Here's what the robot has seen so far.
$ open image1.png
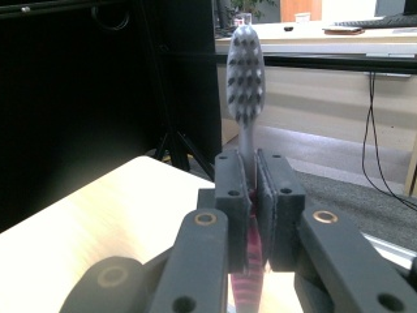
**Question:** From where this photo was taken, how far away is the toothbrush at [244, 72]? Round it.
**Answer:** 0.1 m.

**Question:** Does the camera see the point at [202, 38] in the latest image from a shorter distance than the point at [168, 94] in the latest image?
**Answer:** Yes.

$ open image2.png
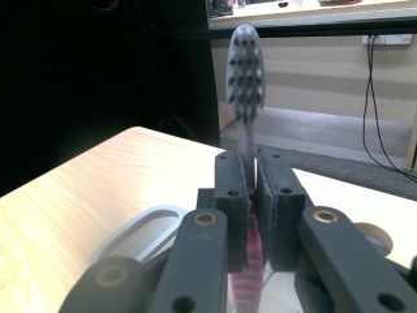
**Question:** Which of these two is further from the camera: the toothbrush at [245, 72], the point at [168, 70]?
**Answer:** The point at [168, 70].

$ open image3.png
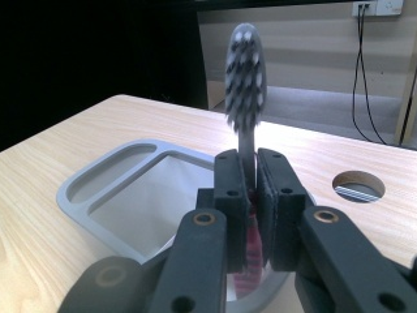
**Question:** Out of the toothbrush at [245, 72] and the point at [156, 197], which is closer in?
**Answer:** The toothbrush at [245, 72].

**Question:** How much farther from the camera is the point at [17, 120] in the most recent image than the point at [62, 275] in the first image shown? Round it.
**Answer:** 0.8 m.

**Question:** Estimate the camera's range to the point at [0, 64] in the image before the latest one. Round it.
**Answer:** 1.1 m.

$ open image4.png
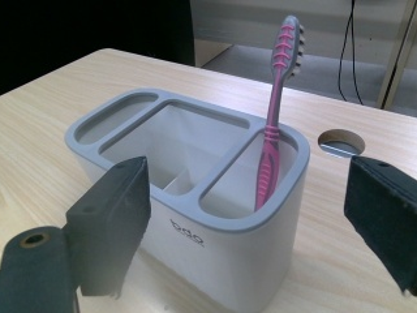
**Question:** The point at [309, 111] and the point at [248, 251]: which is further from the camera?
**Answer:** The point at [309, 111].

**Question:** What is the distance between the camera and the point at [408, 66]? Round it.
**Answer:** 1.2 m.

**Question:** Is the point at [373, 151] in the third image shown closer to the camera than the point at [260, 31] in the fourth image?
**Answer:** Yes.

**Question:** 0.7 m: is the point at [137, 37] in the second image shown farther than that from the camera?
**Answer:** Yes.

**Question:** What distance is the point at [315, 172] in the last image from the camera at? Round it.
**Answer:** 0.3 m.

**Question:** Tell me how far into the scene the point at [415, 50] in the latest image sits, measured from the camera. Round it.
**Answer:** 1.1 m.

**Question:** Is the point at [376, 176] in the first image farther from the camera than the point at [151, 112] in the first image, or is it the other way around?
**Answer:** The point at [151, 112] in the first image.

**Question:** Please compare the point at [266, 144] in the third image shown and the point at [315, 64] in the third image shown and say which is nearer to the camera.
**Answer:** The point at [266, 144] in the third image shown.

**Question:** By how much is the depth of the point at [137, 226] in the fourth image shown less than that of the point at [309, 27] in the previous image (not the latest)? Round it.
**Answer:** 1.2 m.

